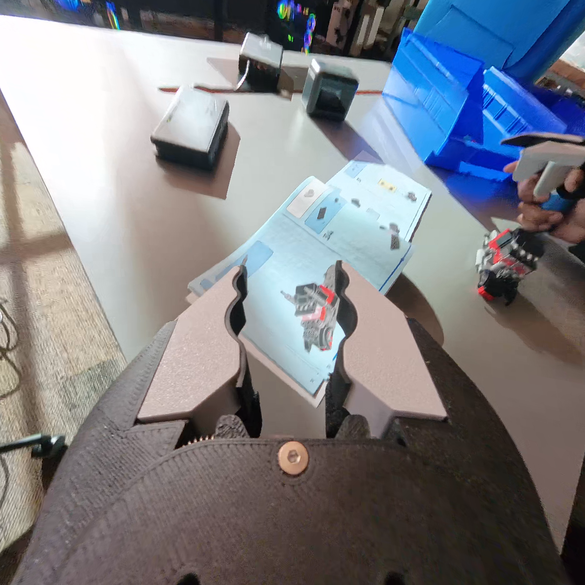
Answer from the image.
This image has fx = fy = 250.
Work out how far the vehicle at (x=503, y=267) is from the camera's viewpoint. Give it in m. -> 0.271 m
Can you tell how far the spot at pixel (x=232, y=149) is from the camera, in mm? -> 301 mm
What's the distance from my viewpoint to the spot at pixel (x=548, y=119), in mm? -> 420 mm
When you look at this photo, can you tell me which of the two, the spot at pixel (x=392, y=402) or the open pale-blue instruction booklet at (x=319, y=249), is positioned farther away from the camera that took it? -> the open pale-blue instruction booklet at (x=319, y=249)
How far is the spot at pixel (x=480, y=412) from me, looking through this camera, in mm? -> 62 mm
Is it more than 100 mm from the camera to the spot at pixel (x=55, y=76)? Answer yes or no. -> yes
